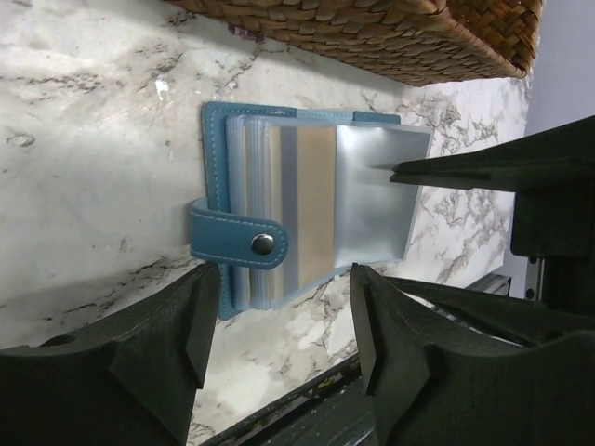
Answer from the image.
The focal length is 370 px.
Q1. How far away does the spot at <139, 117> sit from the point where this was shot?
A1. 13.8 cm

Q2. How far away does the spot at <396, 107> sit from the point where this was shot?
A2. 27.7 cm

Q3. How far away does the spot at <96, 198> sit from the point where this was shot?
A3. 13.2 cm

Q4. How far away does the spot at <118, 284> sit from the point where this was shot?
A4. 14.4 cm

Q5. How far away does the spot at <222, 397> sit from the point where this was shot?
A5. 19.5 cm

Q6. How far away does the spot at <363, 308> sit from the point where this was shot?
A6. 12.1 cm

